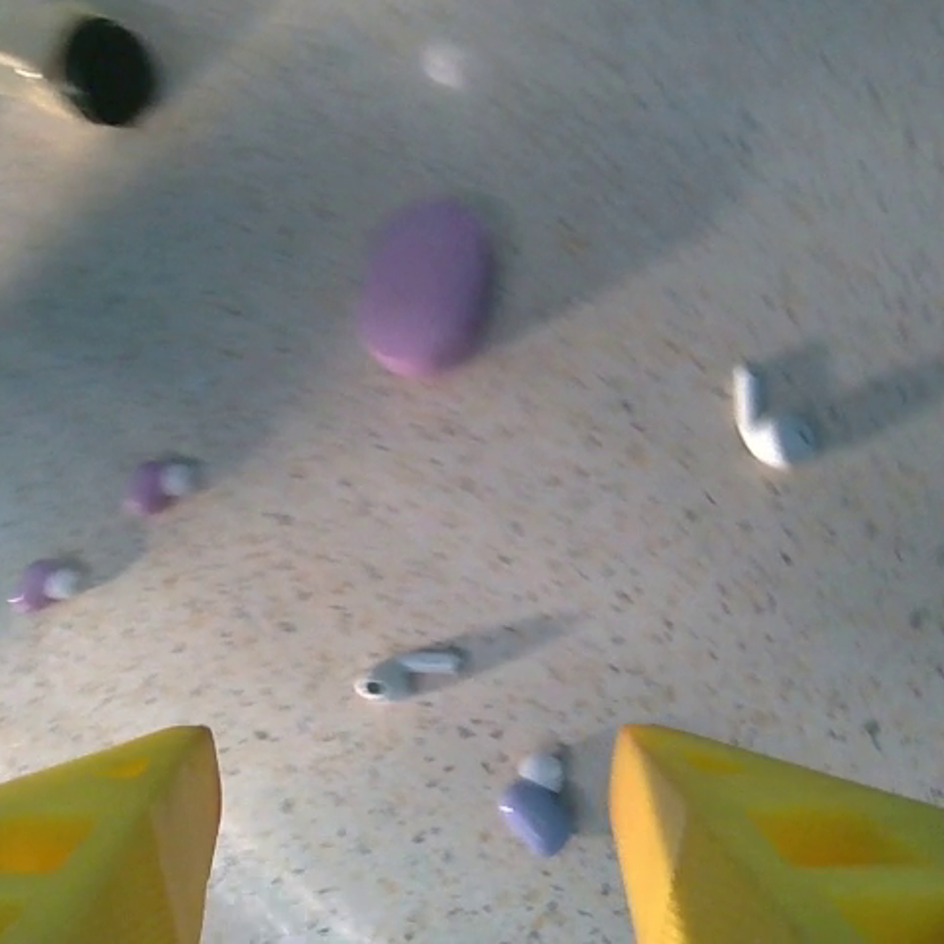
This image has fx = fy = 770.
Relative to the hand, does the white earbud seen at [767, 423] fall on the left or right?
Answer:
The answer is right.
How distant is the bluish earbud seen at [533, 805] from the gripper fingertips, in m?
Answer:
I'd put it at 0.14 m.
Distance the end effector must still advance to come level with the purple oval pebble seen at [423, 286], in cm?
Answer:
19 cm more.
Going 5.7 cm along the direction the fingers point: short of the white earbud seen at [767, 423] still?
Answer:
yes
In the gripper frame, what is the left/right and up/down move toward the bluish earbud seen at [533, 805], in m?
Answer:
It's 0.03 m right and 0.10 m down.
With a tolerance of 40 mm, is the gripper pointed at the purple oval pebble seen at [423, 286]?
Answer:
yes
